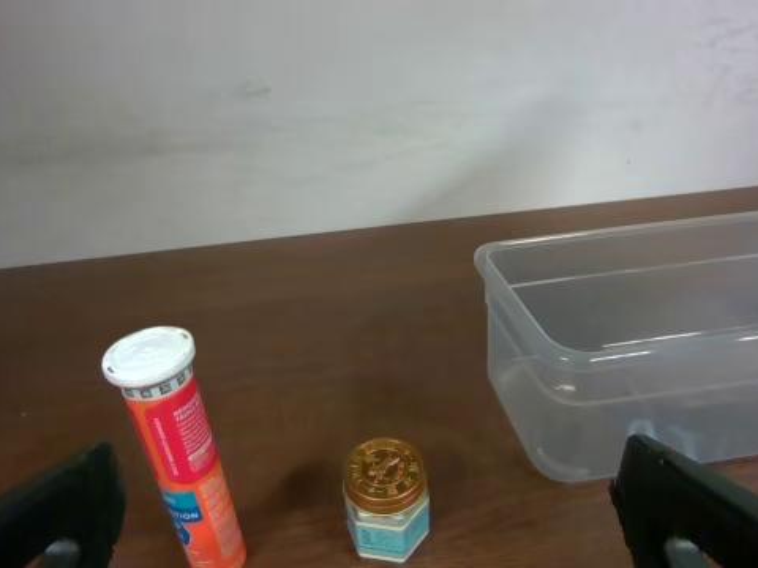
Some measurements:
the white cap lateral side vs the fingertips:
left
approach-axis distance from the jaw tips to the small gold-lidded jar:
113 mm
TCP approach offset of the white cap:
94 mm
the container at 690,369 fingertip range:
232 mm
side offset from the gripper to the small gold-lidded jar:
right 6 mm
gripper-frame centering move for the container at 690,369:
right 162 mm / down 81 mm
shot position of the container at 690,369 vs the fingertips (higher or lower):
higher
